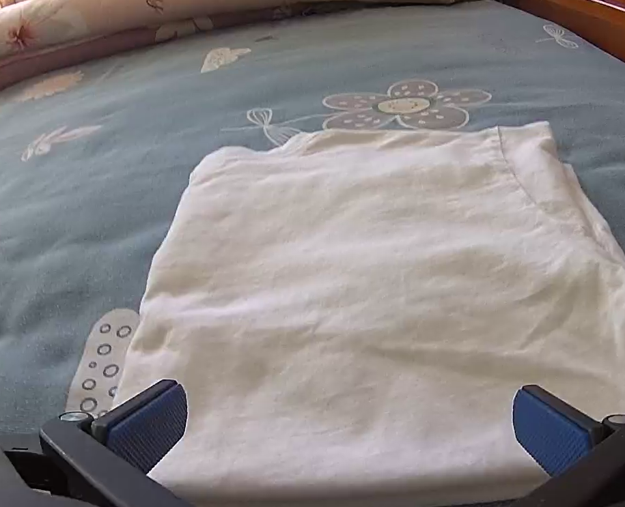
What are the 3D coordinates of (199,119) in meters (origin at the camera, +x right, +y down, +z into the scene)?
(-0.120, -0.140, 0.513)

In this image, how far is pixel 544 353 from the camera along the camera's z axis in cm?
17.6

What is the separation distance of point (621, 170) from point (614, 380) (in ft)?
0.692

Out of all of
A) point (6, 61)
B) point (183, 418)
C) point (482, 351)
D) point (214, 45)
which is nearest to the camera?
point (183, 418)

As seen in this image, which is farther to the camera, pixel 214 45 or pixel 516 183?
pixel 214 45

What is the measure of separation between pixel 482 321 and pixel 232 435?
10.6cm

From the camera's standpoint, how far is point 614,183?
11.54 inches

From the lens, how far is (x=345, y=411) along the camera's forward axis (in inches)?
7.01

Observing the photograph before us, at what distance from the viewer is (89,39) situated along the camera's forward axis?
3.113 ft

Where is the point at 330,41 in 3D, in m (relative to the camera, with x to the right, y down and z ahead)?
(0.022, -0.317, 0.715)

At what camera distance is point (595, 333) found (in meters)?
0.173

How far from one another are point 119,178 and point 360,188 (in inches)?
9.47

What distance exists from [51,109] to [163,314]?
0.626 meters

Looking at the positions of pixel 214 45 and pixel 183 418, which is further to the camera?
pixel 214 45

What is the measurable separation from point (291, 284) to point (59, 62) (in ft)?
3.358

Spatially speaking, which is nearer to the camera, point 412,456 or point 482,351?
point 412,456

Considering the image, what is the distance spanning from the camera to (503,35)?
2.153ft

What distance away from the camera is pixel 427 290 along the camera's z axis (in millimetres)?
208

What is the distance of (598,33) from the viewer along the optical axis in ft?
1.884

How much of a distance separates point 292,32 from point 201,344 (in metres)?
0.734

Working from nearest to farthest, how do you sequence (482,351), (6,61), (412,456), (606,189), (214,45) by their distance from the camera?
1. (412,456)
2. (482,351)
3. (606,189)
4. (214,45)
5. (6,61)

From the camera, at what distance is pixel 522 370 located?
17.4 centimetres

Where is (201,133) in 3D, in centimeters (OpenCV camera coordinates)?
(-10.9, -11.7, 48.0)
